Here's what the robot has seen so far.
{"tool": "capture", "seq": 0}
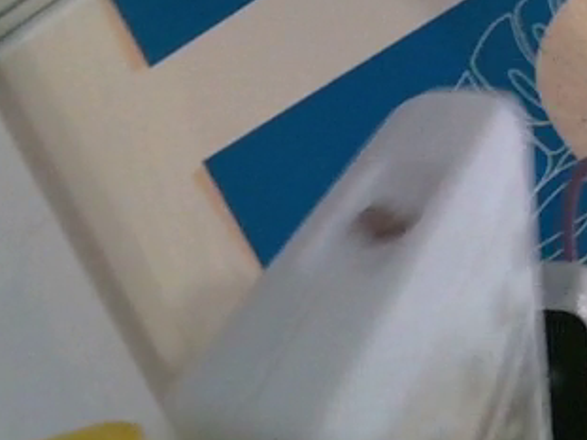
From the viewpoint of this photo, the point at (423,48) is 699mm away.
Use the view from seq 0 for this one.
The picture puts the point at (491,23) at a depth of 681mm.
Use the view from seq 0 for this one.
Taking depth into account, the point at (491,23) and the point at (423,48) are 68mm apart.
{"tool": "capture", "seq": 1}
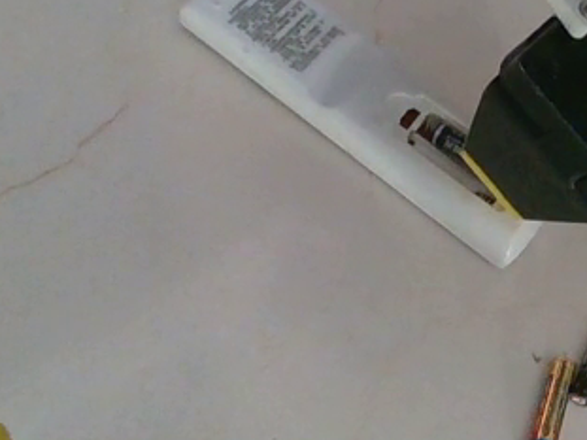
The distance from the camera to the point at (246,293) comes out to 299mm.
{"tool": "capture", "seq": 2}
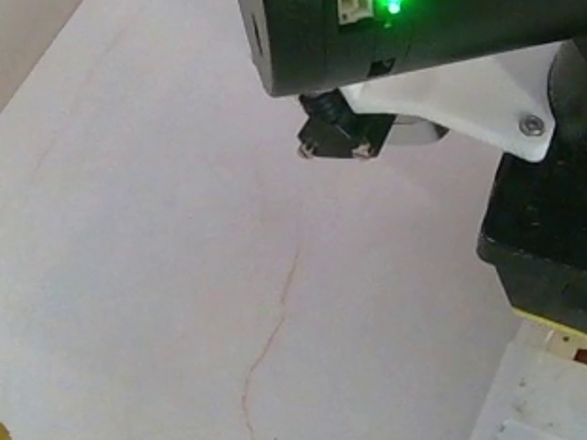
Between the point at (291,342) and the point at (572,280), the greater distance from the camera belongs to the point at (291,342).
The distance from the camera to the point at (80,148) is 457mm.
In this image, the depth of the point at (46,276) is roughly 419mm.
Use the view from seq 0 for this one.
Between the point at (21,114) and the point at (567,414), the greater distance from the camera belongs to the point at (21,114).
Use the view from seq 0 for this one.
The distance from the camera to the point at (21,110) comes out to 803mm.
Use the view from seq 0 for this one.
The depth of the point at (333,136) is 728mm.
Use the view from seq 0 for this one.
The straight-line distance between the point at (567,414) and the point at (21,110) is 734mm.
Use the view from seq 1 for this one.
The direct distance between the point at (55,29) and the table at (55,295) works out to 117mm.
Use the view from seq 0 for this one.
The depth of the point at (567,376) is 173mm.
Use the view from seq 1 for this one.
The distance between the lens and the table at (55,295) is 288mm.
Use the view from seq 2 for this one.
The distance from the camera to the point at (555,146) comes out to 170mm.
